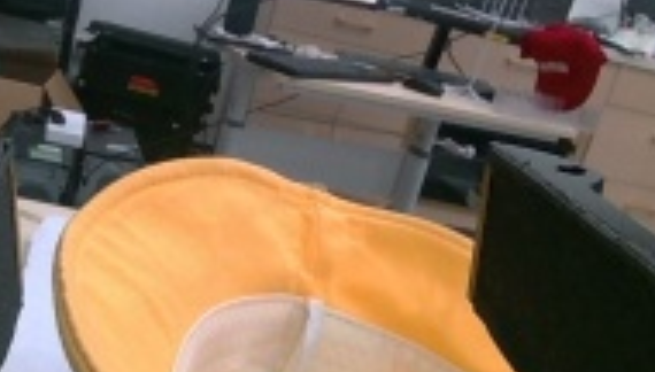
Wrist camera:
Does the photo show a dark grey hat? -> No.
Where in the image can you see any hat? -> (308, 315)
